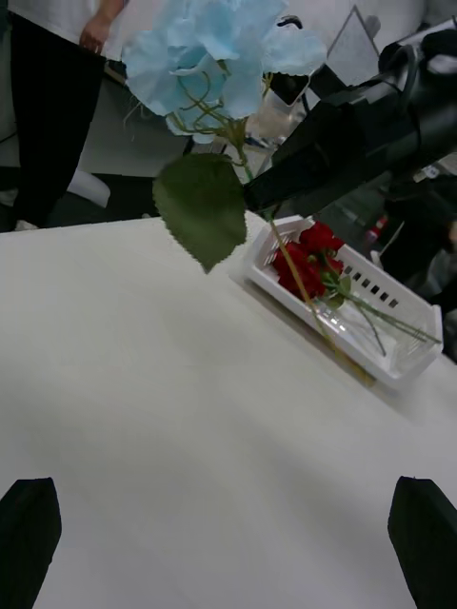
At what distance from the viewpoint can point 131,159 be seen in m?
2.705

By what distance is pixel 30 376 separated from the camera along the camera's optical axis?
13.81 inches

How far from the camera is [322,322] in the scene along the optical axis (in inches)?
26.00

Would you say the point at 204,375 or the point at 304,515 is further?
the point at 204,375

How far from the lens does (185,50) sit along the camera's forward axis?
224 millimetres

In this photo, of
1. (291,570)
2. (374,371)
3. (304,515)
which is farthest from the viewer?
(374,371)

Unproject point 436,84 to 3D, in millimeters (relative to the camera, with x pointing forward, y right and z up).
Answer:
(266, 152, 160)

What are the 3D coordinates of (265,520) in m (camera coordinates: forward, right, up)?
(0.351, 0.037, -0.204)

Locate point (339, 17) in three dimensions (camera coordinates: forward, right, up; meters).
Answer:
(2.952, 0.904, 2.302)

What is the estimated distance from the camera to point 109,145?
8.084 ft

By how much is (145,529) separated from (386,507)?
0.976ft

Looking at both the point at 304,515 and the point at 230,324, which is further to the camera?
the point at 230,324

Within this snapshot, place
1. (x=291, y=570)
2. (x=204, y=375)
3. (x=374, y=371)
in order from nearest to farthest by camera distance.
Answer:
(x=291, y=570) → (x=204, y=375) → (x=374, y=371)

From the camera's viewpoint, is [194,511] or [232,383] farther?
[232,383]

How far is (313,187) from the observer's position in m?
0.279

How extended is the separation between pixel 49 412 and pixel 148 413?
9.4 centimetres

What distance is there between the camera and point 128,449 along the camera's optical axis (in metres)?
0.340

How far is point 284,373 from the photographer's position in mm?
552

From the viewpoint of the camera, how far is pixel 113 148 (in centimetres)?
252.1

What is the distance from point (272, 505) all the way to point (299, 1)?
10.932 ft

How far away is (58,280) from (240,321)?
0.911 ft

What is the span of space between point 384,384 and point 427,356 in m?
0.098

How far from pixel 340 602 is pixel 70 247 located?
0.520 meters
